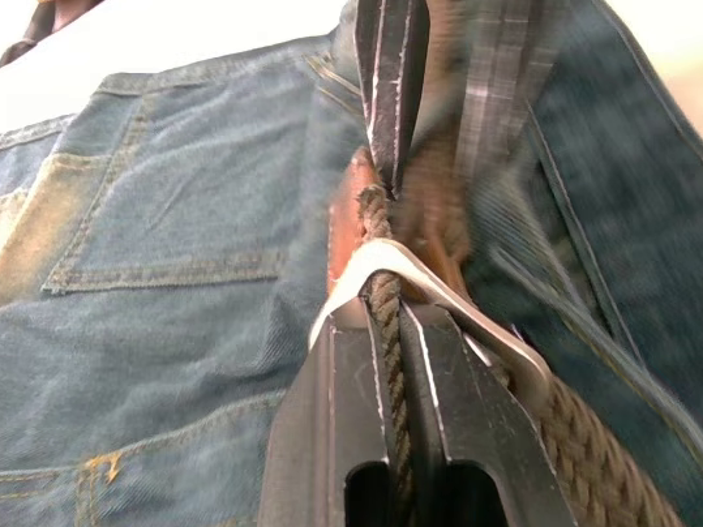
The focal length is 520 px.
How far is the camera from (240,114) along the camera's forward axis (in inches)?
11.19

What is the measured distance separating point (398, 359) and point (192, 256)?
6.77 inches

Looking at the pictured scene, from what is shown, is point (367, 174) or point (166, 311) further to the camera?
point (166, 311)

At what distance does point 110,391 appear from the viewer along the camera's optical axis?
0.195 meters

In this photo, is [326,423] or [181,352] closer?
[326,423]

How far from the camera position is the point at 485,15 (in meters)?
0.112

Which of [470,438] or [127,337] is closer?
[470,438]

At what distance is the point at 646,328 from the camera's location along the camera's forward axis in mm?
134

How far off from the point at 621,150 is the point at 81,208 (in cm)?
26.8

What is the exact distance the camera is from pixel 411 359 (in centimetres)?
7.3

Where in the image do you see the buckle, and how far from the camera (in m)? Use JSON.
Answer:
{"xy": [367, 265], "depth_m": 0.097}

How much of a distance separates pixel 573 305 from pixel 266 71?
0.755 feet

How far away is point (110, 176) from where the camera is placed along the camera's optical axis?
296mm

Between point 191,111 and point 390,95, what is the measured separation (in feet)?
0.726

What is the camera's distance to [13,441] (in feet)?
0.640

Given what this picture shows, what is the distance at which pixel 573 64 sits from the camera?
19.4 cm

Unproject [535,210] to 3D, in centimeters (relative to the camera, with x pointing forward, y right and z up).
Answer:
(16.4, 5.8, 1.7)

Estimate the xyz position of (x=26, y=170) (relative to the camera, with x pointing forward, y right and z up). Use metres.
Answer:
(0.350, -0.226, 0.065)
